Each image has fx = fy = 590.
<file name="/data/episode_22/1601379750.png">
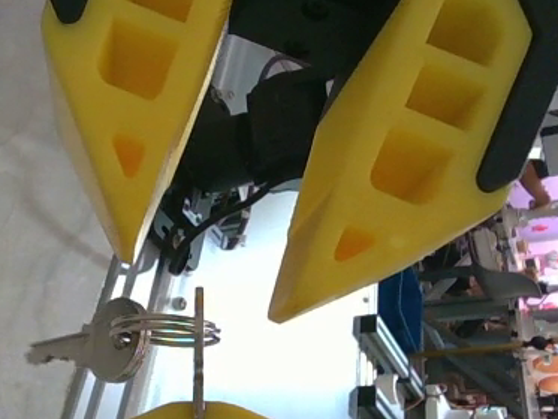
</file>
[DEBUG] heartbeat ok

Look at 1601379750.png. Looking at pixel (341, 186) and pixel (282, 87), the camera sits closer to pixel (341, 186).
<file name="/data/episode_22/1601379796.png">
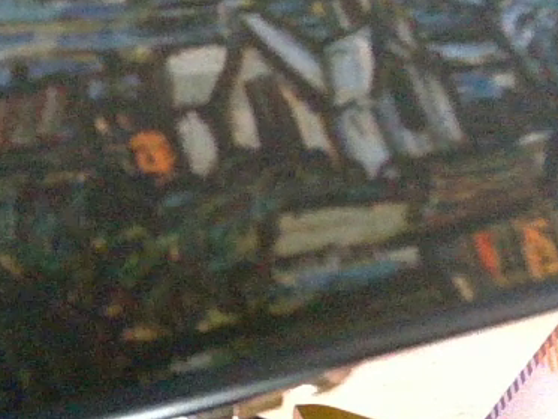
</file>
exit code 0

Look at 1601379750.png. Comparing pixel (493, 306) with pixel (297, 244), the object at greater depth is pixel (493, 306).
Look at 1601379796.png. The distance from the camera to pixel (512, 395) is 27.2 inches.
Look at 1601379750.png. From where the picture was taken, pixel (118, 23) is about 3.5 inches away.
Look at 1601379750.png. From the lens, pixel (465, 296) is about 140.0 inches away.
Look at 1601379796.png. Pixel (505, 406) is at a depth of 27.4 inches.
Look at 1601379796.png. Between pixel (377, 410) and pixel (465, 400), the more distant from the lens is pixel (465, 400).
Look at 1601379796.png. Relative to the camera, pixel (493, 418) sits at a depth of 27.5 inches.
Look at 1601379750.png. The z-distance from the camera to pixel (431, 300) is 143.1 inches.
